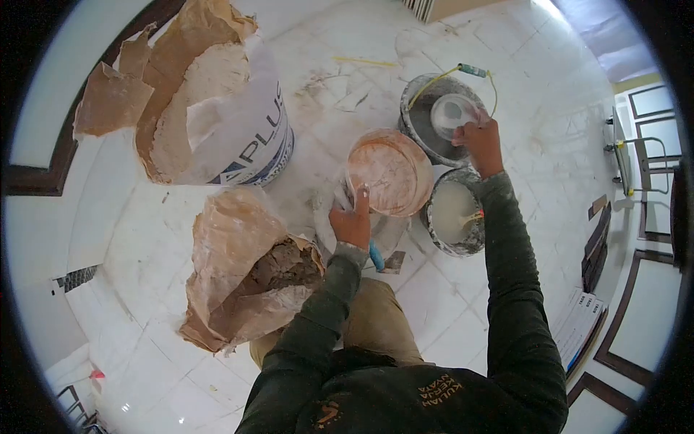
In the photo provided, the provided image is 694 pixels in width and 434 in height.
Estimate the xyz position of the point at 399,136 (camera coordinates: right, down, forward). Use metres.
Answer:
(0.105, -0.161, 0.425)

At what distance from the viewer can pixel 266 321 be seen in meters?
0.453

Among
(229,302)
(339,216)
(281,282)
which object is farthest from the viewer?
(281,282)

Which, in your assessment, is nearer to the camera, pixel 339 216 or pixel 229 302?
pixel 339 216

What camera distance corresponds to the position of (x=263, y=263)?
0.635 metres

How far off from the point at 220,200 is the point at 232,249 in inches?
4.45

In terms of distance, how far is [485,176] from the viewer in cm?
31.0

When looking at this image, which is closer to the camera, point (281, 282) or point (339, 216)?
point (339, 216)

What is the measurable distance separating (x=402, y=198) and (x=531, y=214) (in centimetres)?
81.6

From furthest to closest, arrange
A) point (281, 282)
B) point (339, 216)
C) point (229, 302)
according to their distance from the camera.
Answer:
1. point (281, 282)
2. point (229, 302)
3. point (339, 216)

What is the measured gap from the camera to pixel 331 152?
0.711m

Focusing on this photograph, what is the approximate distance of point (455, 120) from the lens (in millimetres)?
384

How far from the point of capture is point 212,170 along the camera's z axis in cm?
26.9

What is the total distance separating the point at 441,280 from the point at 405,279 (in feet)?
0.469

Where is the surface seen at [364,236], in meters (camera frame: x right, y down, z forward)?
(0.026, 0.032, 0.355)

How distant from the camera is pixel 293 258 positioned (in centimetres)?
62.4

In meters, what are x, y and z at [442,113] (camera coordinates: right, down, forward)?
(0.187, -0.202, 0.378)

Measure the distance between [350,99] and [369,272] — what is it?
58.7 cm

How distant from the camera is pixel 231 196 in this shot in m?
0.449

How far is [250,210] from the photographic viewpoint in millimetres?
465

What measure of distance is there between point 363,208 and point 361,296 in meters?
0.335

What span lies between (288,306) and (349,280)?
0.215 m
